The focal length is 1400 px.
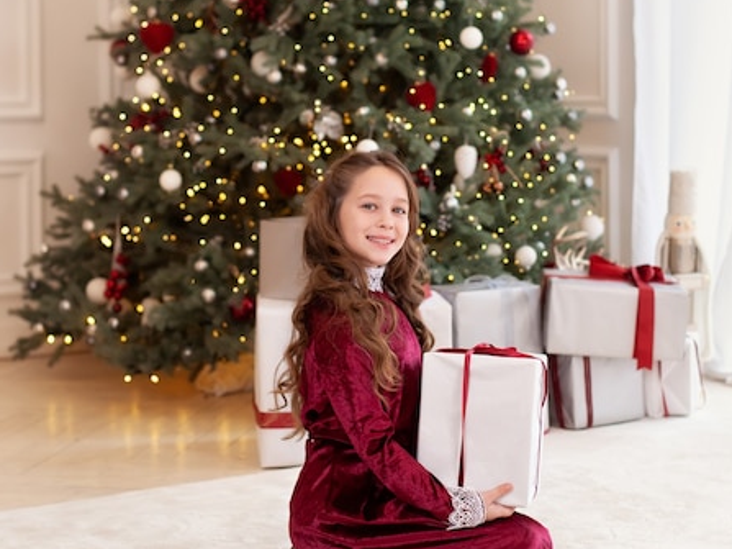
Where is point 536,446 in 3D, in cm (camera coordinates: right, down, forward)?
(34, 34, 280)

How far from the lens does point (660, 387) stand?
14.7 ft

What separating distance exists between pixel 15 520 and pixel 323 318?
1092 mm

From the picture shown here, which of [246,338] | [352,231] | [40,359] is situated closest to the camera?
[352,231]

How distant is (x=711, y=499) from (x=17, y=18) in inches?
138

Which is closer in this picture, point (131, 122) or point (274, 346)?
point (274, 346)

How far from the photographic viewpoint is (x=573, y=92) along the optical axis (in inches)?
223

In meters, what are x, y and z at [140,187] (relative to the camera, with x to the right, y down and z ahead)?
(-0.77, -0.30, 4.79)

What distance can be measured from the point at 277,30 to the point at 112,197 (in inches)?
35.0

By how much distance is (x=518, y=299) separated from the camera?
4.30 metres

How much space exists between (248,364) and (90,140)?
3.31 ft

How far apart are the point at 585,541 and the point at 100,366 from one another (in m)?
2.84

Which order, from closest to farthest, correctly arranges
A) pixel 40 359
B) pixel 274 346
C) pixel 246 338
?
pixel 274 346 → pixel 246 338 → pixel 40 359

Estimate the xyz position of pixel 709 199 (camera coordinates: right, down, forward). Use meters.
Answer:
(1.28, -0.28, 5.19)

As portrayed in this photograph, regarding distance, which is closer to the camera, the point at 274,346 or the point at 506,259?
the point at 274,346

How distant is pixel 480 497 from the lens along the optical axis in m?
2.78

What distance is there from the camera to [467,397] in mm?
2773

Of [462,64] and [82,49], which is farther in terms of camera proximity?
[82,49]

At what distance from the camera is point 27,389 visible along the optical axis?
16.8ft

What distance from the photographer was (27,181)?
18.8 feet

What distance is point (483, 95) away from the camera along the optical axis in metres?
4.86

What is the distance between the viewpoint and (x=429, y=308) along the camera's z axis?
4.08m

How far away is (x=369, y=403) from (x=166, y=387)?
8.09 ft
